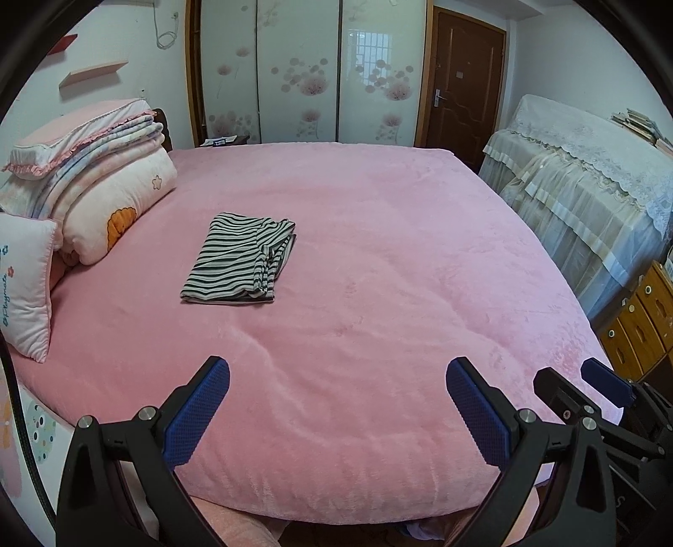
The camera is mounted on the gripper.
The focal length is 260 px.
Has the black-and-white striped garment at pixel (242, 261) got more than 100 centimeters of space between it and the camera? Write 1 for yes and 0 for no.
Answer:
0
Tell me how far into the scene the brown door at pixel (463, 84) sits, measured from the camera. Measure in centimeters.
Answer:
~193.4 centimeters
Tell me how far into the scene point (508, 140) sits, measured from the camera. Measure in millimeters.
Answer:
~1354 millimeters
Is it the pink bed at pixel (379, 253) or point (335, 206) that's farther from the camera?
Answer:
point (335, 206)
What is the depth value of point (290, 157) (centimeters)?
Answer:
~126.3 centimeters
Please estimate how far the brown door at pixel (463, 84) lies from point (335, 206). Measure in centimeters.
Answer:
~265.1 centimeters
